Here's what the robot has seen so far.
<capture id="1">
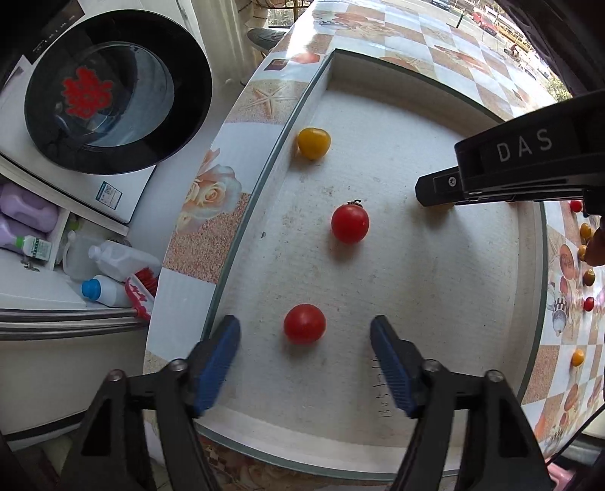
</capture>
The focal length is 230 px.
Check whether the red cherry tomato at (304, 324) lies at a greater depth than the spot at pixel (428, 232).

no

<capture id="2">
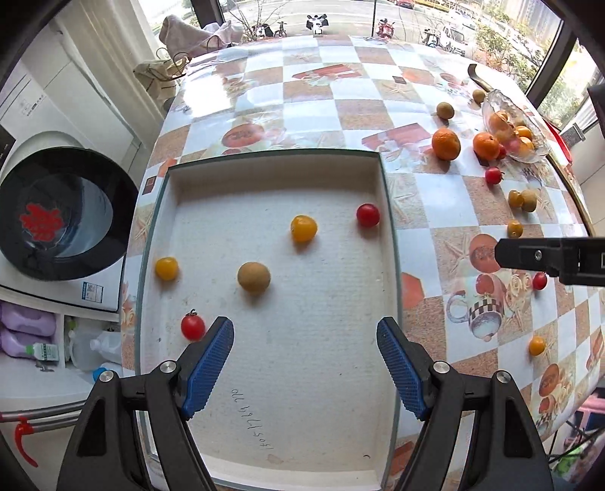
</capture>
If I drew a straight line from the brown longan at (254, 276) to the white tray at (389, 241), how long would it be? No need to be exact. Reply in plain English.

Estimated: 104 mm.

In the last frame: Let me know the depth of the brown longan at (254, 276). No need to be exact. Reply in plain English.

It's about 168 mm away.

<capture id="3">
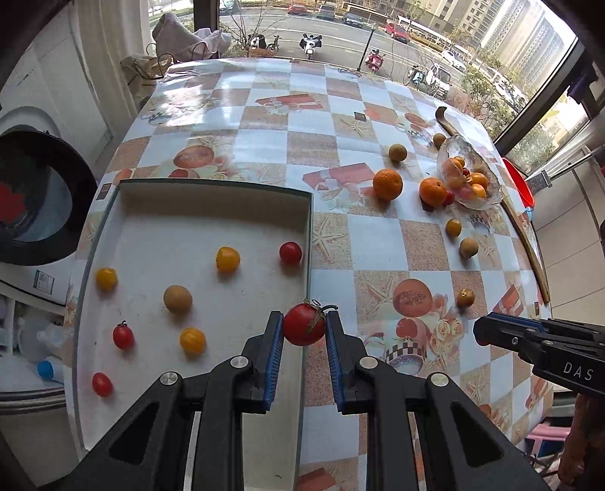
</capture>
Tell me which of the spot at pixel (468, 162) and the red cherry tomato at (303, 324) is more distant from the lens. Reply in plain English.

The spot at pixel (468, 162) is the farther one.

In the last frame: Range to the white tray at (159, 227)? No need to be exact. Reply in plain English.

I'd say 202 mm.

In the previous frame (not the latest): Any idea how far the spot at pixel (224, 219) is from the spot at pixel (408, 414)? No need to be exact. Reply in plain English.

Estimated: 242 mm.

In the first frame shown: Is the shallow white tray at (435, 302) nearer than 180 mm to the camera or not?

yes

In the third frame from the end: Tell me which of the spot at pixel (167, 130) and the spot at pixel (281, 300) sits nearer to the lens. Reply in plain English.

The spot at pixel (281, 300), it seems.

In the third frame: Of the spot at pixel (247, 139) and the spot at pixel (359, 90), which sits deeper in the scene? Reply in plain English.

the spot at pixel (359, 90)

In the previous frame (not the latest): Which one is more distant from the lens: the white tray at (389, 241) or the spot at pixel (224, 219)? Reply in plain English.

The spot at pixel (224, 219), by depth.

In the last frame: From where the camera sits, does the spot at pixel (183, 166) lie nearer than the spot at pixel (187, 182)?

no

